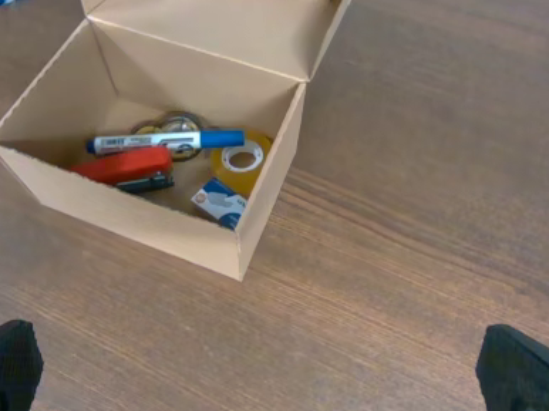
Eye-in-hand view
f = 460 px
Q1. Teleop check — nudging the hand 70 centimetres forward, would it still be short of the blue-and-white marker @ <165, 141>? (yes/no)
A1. No.

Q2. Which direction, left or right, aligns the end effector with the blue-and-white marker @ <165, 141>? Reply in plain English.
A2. The side of the gripper that the blue-and-white marker @ <165, 141> is on is the left.

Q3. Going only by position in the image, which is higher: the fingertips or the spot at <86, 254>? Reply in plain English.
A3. In the image, the spot at <86, 254> appears higher than the fingertips.

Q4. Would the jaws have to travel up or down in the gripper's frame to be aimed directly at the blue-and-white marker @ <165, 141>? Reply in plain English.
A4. In the gripper frame, the vertical direction toward the blue-and-white marker @ <165, 141> is down.

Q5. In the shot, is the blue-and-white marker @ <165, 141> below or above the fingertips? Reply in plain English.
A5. The blue-and-white marker @ <165, 141> appears above the fingertips in the shot.

